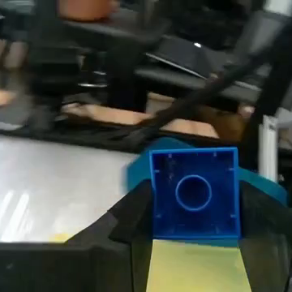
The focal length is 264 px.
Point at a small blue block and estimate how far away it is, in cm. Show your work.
Location: (193, 194)
Edges: (193, 148), (196, 240)
Apparent size = √((196 − 193)² + (240 − 148)²) = 92 px
Physical size ≈ 3.4 cm
Depth = focal length × physical size ÷ apparent size = 264 × 3.4 ÷ 92 = 9.8 cm
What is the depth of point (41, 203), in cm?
31.8
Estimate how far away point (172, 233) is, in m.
0.098
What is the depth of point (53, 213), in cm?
30.9
